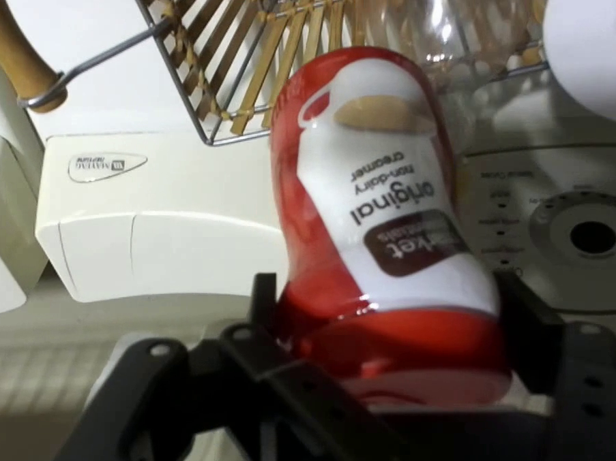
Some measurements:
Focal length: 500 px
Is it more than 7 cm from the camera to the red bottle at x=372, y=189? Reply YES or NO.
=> YES.
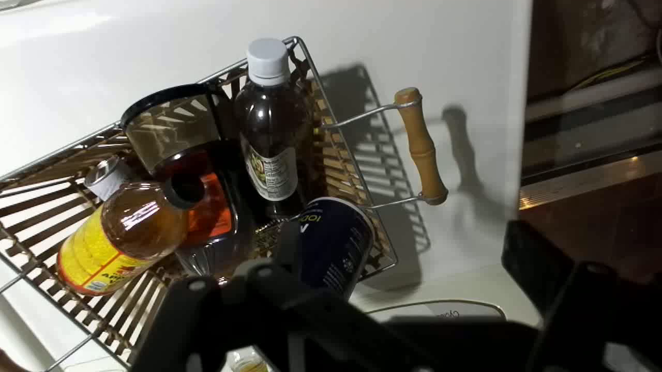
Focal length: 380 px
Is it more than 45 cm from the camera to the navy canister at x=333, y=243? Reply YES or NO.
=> NO.
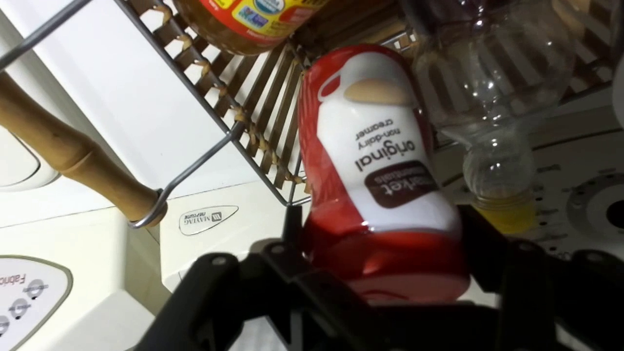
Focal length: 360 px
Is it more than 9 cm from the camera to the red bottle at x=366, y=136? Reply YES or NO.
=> YES.
